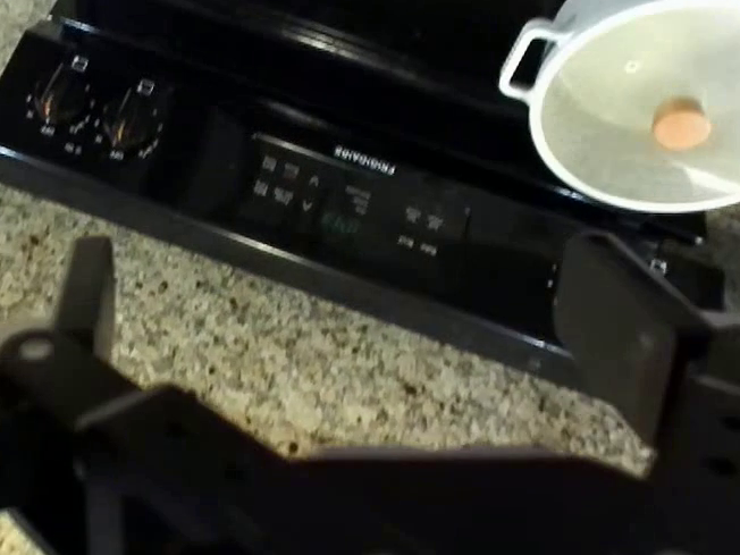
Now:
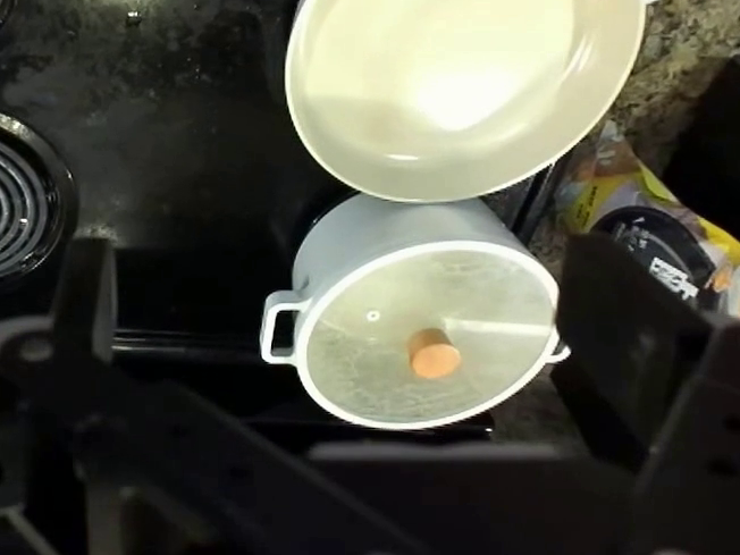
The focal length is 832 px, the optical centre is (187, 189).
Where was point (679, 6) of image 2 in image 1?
out of view
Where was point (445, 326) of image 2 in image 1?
[704, 94]
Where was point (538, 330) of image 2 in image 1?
out of view
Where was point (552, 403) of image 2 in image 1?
out of view
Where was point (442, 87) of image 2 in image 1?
out of view
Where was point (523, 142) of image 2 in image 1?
out of view
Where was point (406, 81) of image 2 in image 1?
out of view
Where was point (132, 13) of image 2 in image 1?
out of view
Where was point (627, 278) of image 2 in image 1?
on the gripper
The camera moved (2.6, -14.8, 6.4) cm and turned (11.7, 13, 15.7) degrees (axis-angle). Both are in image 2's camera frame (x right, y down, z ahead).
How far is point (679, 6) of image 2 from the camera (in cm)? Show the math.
In image 1: out of view, so can't triangulate
Depth by eye ~ 85.0 cm
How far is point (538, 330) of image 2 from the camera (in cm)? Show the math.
In image 1: out of view, so can't triangulate
Depth by eye ~ 79.0 cm
